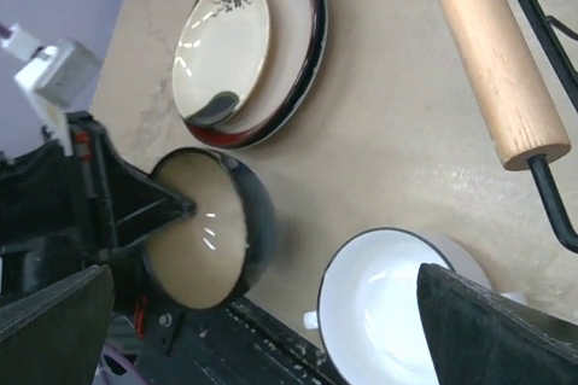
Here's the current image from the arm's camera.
When the gripper slides sideways to push the white two-handled cup, which side of the gripper leads, right or left, from the camera's view?
A) right
B) left

A)

If a tag for the gripper must sit beside it facing away from the white two-handled cup, should it go on the gripper's right or left side?
A) right
B) left

B)

